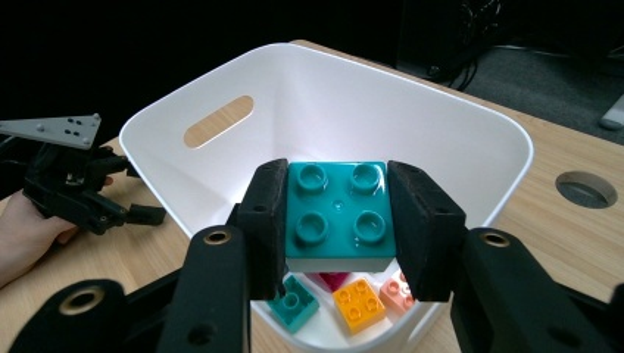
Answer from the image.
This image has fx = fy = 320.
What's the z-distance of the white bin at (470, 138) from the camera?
8.7 in
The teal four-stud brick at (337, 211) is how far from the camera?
4.0 in
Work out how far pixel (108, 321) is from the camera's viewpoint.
2.0 in
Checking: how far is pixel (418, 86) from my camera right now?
9.0 in
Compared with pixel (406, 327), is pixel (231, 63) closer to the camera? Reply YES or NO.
NO
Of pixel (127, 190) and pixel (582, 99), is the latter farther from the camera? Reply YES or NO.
YES
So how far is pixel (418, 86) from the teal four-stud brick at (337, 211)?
6.4 in
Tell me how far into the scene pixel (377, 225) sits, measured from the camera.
3.8 in
